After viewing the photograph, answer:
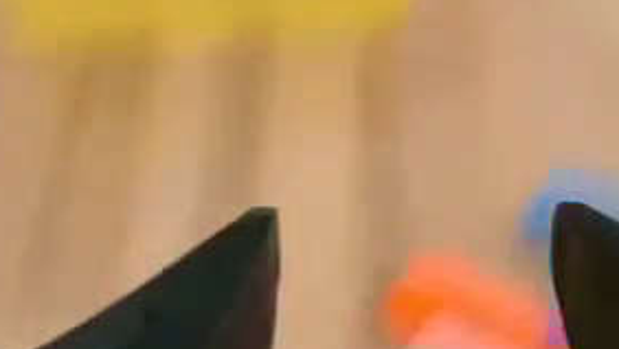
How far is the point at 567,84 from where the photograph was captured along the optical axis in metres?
0.290

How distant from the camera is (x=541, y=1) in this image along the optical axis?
12.45 inches

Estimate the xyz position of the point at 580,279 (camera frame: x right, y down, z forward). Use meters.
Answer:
(0.036, 0.014, 0.094)

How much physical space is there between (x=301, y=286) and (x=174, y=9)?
0.402 feet

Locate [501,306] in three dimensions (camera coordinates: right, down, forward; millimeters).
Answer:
(62, 42, 230)

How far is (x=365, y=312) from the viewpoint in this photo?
0.763ft

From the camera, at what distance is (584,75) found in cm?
29.3

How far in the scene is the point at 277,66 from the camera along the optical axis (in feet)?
0.943

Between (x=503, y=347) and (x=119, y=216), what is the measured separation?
134mm

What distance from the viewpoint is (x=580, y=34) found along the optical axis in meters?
0.306

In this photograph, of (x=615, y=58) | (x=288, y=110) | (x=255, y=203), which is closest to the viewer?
(x=255, y=203)

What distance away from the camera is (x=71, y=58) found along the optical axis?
11.21 inches

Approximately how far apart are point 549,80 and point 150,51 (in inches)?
6.52

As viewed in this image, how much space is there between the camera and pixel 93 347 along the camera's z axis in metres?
0.066

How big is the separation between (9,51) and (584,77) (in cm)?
23.6

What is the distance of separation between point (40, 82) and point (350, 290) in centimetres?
14.4

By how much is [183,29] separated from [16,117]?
2.89 inches

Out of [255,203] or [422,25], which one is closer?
[255,203]

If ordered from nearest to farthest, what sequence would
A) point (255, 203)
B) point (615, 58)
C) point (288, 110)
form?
point (255, 203), point (288, 110), point (615, 58)

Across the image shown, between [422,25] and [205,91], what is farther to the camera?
[422,25]

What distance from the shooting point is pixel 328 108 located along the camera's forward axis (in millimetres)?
277

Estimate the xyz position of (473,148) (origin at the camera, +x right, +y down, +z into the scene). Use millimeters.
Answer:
(63, -10, 270)
